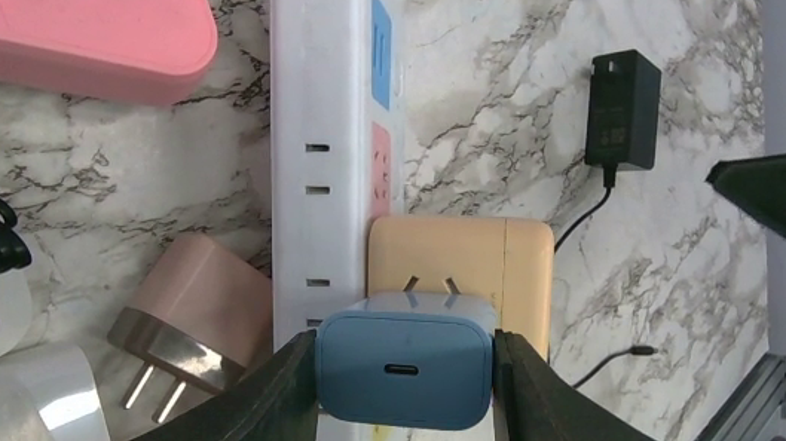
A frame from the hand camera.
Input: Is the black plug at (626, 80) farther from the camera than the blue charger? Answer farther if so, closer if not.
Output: farther
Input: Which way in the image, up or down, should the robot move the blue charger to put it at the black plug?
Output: up
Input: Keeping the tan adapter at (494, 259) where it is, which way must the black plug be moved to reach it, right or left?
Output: left
